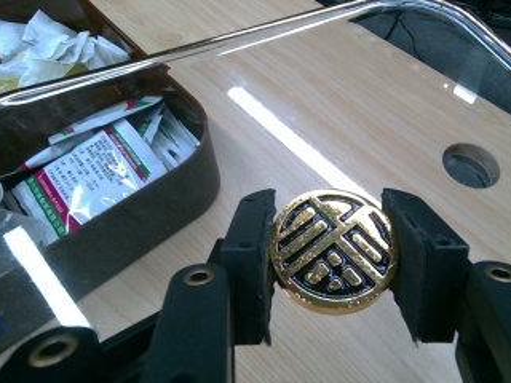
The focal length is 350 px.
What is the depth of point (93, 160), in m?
0.222
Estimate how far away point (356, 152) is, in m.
0.302
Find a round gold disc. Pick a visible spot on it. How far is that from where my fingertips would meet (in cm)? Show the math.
Where the fingertips would meet: at (325, 211), depth ≈ 11.2 cm
Round gold disc: at (332, 251), depth ≈ 8.8 cm
Ahead = object depth − fingertip depth = 8.8 − 11.2 = -2.4 cm
Right of the fingertips ≈ 0.0 cm
Down from the fingertips ≈ 0.9 cm
Distance = √(ahead² + right² + down²) = √((-2.4)² + 0.0² + 0.9²) = 2.6 cm
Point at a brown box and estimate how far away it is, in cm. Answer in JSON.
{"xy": [3, 308], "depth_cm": 18.4}
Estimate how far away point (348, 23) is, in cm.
41.1
